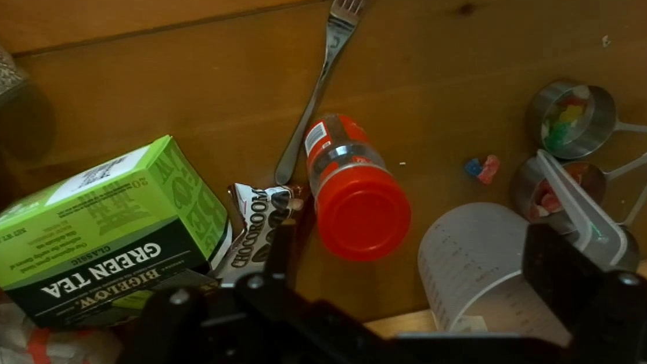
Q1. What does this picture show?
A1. A wooden surface holds a green tea box, a wrapped chocolate snack, a fork, a red-lidded jar, a translucent measuring cup and metal measuring cups with small colourful pieces, with dark gripper parts at the bottom edge.

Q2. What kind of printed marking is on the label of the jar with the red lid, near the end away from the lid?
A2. A barcode

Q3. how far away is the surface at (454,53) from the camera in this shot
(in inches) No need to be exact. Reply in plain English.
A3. That's 14 inches.

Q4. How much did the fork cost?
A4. The photo can't tell that.

